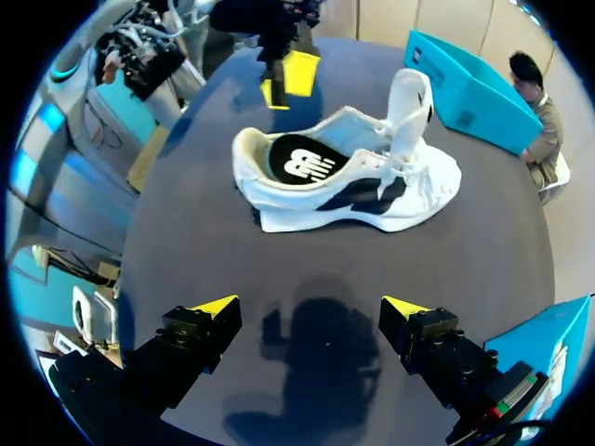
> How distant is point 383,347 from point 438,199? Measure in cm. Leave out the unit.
19.0
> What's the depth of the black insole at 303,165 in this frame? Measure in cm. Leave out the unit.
19.3
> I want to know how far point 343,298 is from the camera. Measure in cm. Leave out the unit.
21.4
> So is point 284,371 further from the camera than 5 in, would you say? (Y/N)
Y.
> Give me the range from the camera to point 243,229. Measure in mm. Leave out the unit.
252
